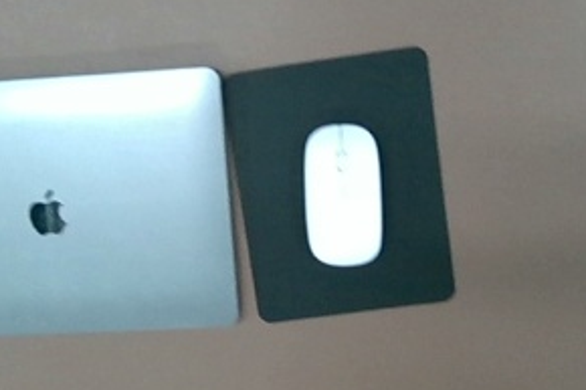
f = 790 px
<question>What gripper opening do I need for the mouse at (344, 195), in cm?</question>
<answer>Around 6.0 cm.</answer>
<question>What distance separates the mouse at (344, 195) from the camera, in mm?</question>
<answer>Around 617 mm.</answer>
